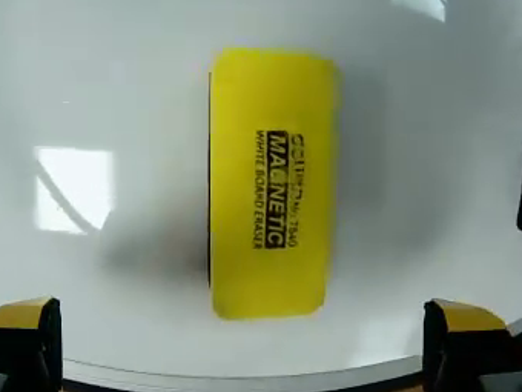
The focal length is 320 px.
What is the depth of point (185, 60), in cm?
14.1
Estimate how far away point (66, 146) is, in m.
0.137
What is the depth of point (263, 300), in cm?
12.4
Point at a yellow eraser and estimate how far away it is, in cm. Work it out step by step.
Pixel: (274, 97)
Edge pixels: (210, 183), (333, 186)
Span in pixels = √((333 - 210)² + (186 - 183)²) = 123 px
Real span ≈ 4.8 cm
Distance from the camera = focal length × real span / span in pixels = 320 × 4.8 / 123 = 12.5 cm
